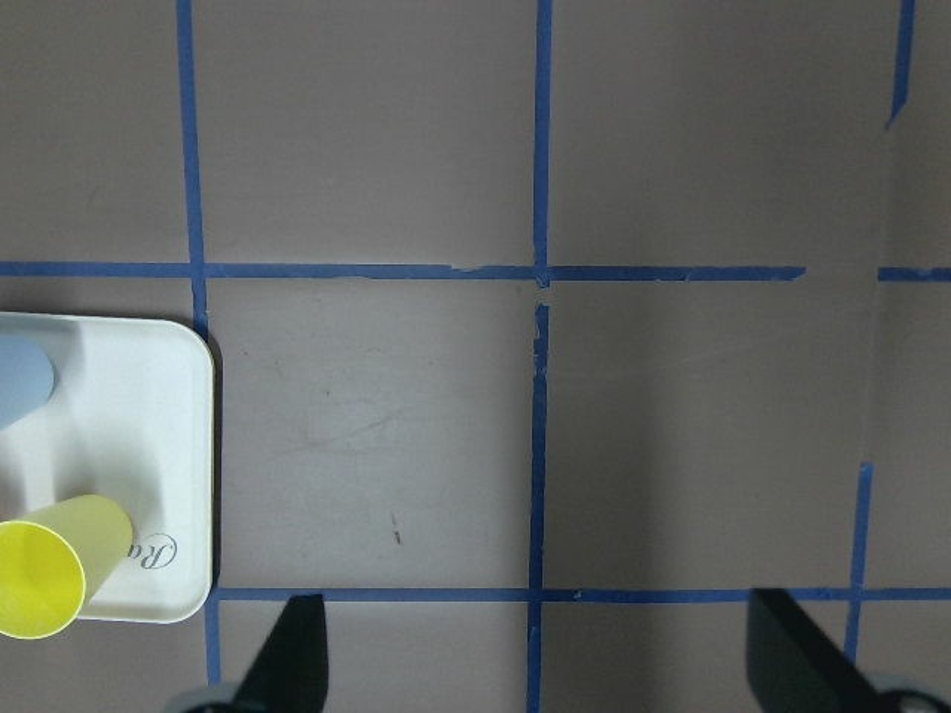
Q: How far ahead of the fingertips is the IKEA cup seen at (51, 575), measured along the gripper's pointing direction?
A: 11.8 inches
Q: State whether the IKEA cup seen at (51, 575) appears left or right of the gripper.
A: left
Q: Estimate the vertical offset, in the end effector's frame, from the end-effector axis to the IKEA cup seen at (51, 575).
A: 4.9 inches down
